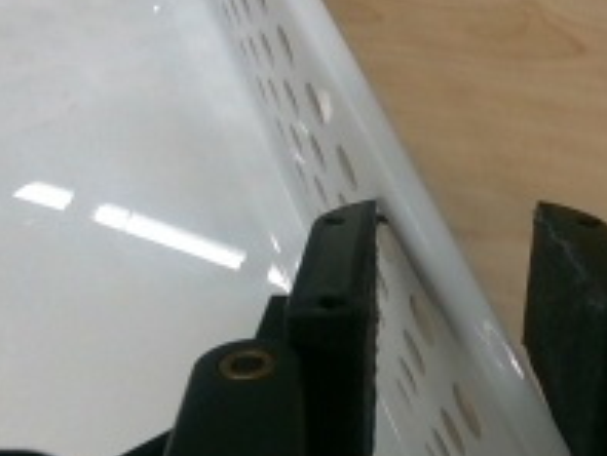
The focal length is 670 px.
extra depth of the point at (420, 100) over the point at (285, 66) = 38 millimeters
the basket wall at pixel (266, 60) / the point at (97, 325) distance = 85 millimeters
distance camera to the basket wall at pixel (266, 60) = 184 millimeters
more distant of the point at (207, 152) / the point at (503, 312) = the point at (207, 152)
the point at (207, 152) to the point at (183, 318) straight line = 52 millimeters
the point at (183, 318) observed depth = 187 millimeters
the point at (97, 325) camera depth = 188 millimeters
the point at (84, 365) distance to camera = 184 millimeters
